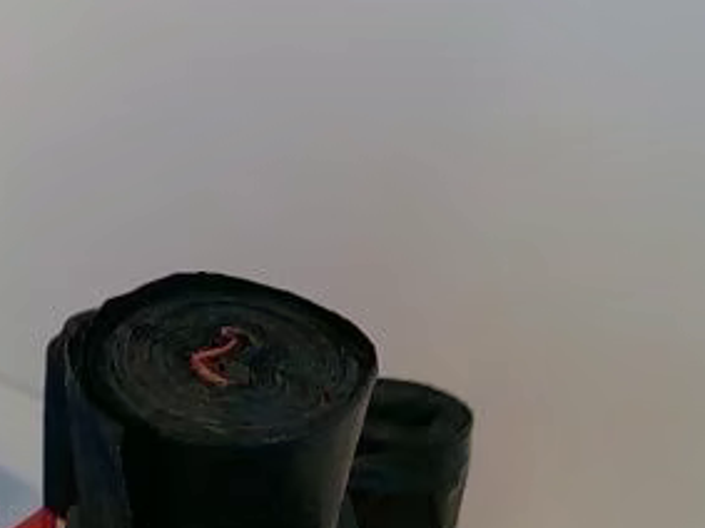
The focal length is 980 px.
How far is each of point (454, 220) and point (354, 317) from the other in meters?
0.069

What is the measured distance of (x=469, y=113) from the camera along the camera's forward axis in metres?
0.407

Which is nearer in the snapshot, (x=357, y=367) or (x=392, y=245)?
(x=357, y=367)

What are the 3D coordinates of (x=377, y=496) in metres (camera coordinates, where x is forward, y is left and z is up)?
(0.270, -0.006, -0.062)

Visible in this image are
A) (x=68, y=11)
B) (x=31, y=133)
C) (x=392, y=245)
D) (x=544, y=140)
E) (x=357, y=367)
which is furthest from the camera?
(x=31, y=133)

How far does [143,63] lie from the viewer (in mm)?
468

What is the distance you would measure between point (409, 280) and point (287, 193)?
0.069 meters

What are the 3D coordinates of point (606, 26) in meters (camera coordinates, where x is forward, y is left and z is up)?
(0.375, -0.091, 0.087)

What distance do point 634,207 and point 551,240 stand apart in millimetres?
34

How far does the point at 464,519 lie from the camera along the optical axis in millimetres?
467

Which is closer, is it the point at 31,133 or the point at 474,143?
the point at 474,143

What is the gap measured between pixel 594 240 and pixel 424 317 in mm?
82

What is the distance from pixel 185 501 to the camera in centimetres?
12.7

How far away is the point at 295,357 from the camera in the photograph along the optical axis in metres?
0.142

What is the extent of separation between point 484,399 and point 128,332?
320mm

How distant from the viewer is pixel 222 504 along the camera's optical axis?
128 mm

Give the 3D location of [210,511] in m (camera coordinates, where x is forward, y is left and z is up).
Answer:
(0.128, 0.019, -0.032)

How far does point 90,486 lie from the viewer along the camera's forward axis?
0.135 meters

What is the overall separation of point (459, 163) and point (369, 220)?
1.95 inches

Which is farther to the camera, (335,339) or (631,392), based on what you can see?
(631,392)

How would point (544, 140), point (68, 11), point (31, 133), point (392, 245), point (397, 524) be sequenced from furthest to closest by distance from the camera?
point (31, 133) > point (68, 11) > point (392, 245) > point (544, 140) > point (397, 524)

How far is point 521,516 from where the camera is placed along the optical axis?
45.3cm

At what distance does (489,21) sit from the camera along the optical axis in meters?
0.393
